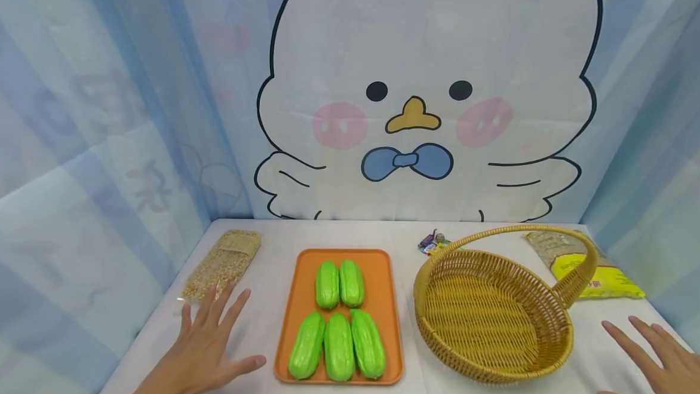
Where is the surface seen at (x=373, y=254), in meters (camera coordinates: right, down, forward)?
(0.057, 0.149, 0.687)

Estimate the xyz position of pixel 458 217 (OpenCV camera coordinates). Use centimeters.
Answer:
(29.4, 6.3, 79.1)

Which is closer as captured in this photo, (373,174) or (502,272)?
(502,272)

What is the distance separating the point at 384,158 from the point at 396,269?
0.935ft

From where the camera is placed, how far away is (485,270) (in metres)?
0.62

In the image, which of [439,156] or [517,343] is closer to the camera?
[517,343]

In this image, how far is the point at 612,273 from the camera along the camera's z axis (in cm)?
59.2

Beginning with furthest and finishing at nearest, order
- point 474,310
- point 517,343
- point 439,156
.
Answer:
1. point 439,156
2. point 474,310
3. point 517,343

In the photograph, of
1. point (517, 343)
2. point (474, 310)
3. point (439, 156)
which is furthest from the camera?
point (439, 156)

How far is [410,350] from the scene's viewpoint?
20.41 inches

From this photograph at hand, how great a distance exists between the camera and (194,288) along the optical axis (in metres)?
0.59

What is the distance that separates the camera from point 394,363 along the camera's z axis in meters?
0.49

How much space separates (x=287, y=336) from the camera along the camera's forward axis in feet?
1.74

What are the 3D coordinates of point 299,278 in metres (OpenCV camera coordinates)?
(-0.111, 0.198, 0.637)

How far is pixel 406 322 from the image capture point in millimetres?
559

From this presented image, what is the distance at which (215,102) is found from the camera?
22.70 inches

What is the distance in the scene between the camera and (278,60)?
0.55m

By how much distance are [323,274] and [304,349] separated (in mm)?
158

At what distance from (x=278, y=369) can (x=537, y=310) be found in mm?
486

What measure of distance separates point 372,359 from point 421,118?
1.676ft

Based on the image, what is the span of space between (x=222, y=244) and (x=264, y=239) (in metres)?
0.10

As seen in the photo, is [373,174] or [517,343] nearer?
[517,343]

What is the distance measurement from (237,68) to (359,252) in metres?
0.50
